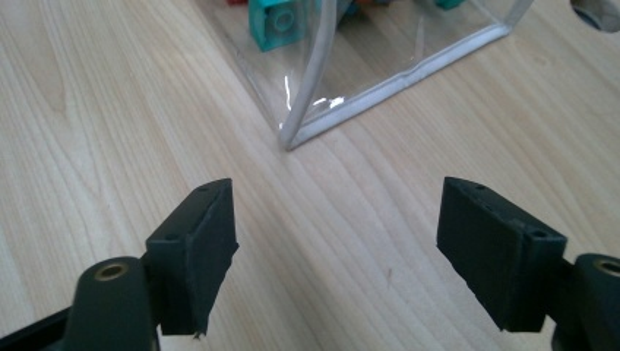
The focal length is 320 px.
**Question:** What's the range from the camera to the teal brick seen at (x=278, y=22)?
**Answer:** around 18.8 cm

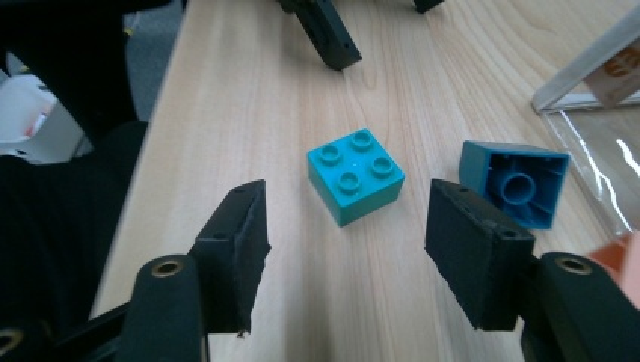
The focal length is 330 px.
**Question:** What's the range from the camera to the turquoise brick seen at (x=355, y=177)?
**Answer:** around 13.6 cm

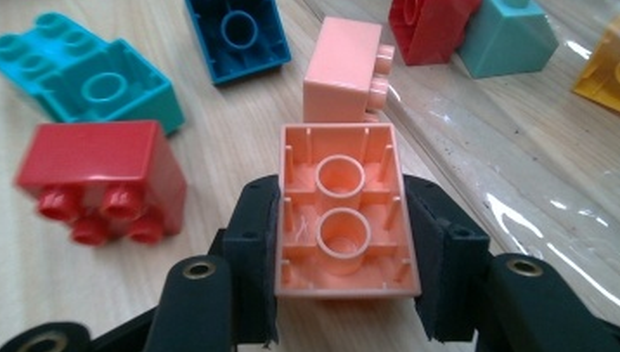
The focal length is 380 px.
**Question:** What's the range from the camera to the spot at pixel (x=499, y=238)?
**Answer:** around 11.6 cm

